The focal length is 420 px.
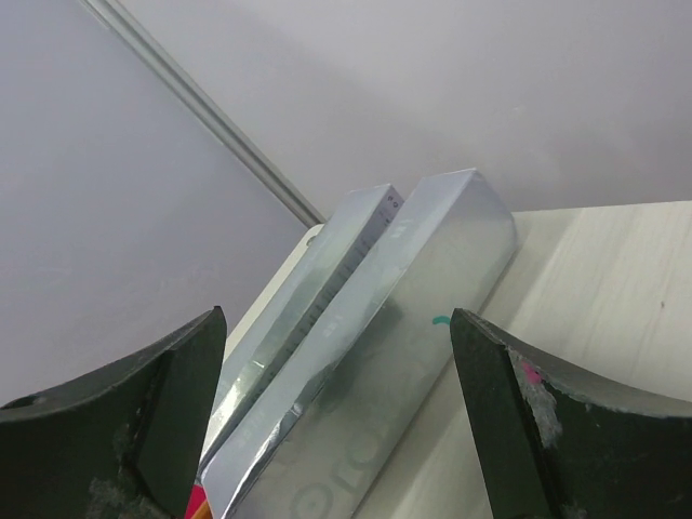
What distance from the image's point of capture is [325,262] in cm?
21.5

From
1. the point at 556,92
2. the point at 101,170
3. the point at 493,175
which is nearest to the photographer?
the point at 556,92

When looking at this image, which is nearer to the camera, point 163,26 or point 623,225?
point 623,225

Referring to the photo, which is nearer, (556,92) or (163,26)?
(556,92)

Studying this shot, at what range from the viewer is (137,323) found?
2.253 feet

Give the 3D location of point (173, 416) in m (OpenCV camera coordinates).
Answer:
(-0.042, 0.038, 0.103)

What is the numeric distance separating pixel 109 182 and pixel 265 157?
0.242 metres

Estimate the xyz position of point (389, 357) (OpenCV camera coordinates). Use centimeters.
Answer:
(1.8, 3.7, 16.3)

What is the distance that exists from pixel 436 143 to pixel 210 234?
1.522ft

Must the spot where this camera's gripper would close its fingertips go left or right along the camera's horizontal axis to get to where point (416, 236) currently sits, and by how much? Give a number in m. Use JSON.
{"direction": "right", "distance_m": 0.032}

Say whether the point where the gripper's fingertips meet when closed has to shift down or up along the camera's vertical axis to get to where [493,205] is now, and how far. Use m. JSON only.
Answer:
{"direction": "up", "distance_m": 0.044}

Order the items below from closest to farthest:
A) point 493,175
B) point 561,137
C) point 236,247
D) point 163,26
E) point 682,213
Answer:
1. point 682,213
2. point 561,137
3. point 493,175
4. point 163,26
5. point 236,247

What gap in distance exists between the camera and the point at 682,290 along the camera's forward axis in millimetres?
140

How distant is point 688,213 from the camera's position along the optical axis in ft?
0.512

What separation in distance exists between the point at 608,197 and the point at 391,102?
7.53 inches

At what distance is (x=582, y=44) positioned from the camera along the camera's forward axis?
22.9 cm

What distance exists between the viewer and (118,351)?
26.73 inches

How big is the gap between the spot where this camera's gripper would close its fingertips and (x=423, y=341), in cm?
4.2

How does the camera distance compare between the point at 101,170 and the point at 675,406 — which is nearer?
the point at 675,406

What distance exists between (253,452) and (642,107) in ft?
0.874

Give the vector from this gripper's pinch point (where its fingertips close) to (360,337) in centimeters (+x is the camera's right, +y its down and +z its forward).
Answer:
(0.8, 0.8, 0.8)

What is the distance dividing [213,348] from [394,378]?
2.80 inches

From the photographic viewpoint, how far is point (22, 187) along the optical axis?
1.922ft

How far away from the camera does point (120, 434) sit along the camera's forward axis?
79 mm

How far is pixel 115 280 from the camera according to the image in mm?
662

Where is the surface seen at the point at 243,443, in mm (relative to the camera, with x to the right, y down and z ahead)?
(-38, 69, 159)

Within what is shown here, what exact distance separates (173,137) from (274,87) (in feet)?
0.839
